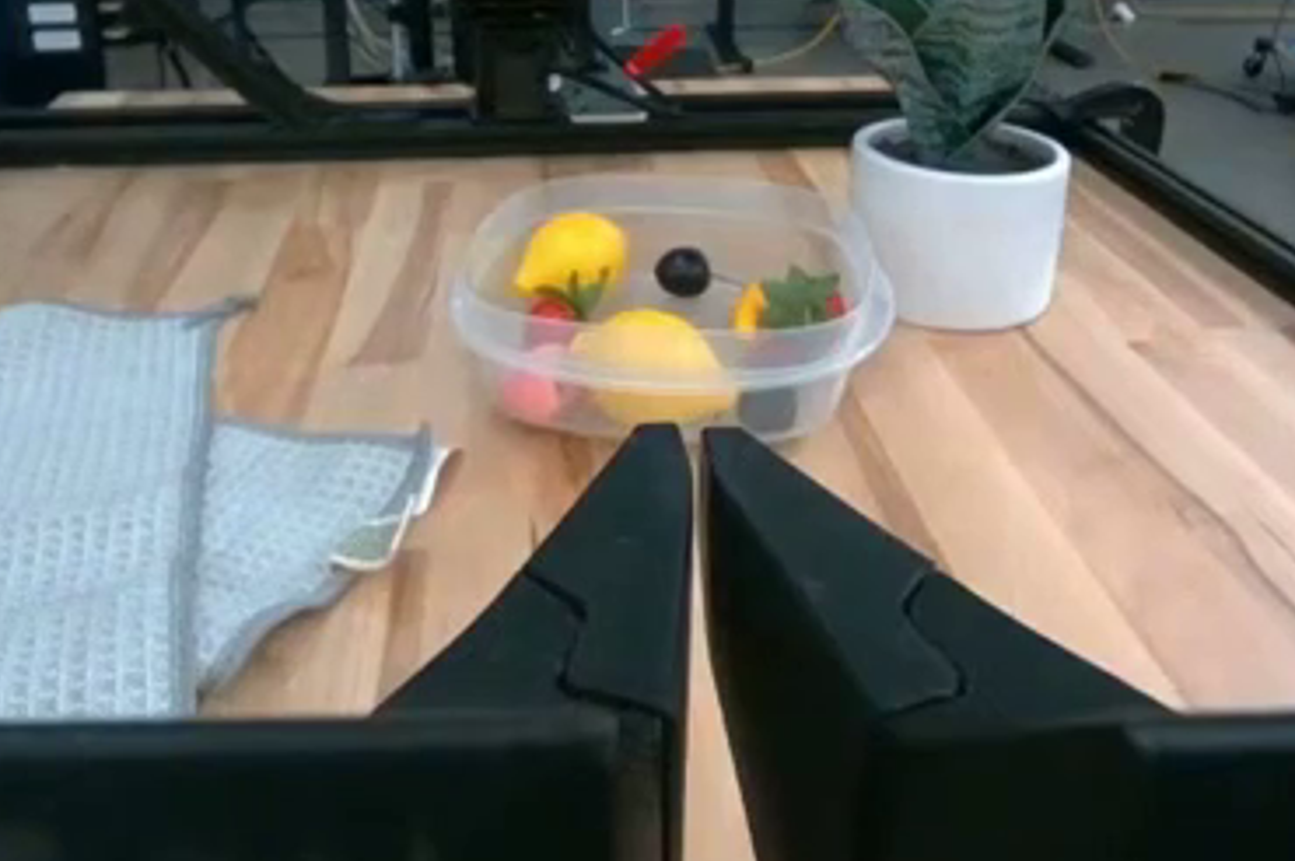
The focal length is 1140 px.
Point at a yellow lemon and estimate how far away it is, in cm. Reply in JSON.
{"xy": [642, 348], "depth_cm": 40.2}
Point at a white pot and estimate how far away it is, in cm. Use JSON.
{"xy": [960, 229], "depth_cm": 48.9}
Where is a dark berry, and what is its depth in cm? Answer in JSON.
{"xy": [680, 271], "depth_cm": 51.5}
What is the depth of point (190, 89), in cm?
89.4
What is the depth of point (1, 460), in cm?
40.2
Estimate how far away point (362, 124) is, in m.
0.738
